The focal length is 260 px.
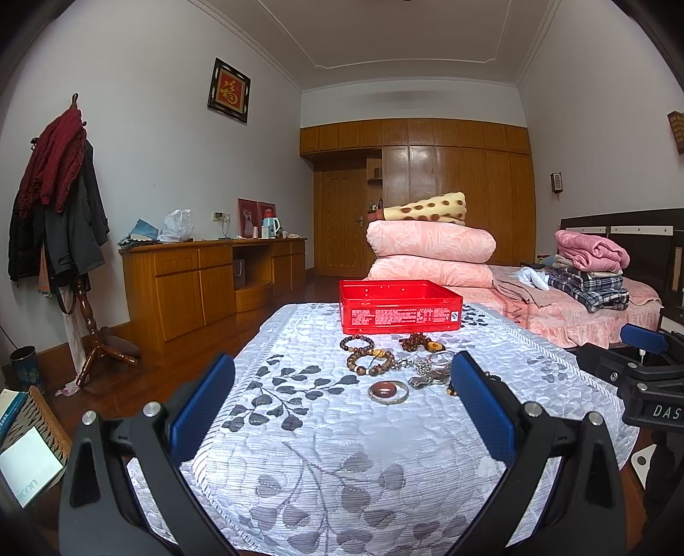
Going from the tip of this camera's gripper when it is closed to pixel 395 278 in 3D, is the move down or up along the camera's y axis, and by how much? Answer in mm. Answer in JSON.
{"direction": "up", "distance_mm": 49}

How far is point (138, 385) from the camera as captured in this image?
95.1cm

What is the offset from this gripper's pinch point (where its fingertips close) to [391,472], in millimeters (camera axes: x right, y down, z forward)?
(39, 122, 41)

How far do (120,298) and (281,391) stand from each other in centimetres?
187.9

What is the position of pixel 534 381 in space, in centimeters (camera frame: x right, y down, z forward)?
(26.3, 13.9, 27.5)

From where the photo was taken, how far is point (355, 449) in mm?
201

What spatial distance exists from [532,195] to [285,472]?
4242 mm

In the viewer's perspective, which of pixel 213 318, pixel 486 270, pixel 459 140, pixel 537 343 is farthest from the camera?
pixel 459 140

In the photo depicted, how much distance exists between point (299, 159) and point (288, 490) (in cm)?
445.2

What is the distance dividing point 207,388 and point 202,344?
1699mm

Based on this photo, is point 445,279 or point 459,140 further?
point 459,140

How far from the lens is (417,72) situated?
3.05 meters

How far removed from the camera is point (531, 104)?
2.44m

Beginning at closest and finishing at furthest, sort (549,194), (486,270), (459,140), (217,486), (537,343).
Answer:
(217,486) → (537,343) → (486,270) → (549,194) → (459,140)

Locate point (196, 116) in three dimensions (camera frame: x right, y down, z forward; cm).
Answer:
(-140.5, -156.4, 185.6)

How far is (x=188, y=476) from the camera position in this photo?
145mm

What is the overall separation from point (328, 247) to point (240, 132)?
8.325 feet

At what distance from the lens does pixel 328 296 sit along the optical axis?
3.02 metres

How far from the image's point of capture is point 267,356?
39.2cm

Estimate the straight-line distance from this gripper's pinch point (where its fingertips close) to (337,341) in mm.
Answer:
345

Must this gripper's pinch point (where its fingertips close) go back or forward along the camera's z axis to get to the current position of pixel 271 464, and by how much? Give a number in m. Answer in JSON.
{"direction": "forward", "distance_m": 0.047}

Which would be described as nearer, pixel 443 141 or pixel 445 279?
pixel 445 279

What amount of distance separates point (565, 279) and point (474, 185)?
2694 mm

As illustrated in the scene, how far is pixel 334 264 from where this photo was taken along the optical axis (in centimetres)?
458.3

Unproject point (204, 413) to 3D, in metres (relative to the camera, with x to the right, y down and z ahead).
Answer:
(-0.048, 0.046, 0.074)

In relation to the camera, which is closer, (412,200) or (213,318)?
(213,318)

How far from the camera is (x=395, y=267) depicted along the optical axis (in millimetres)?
1287
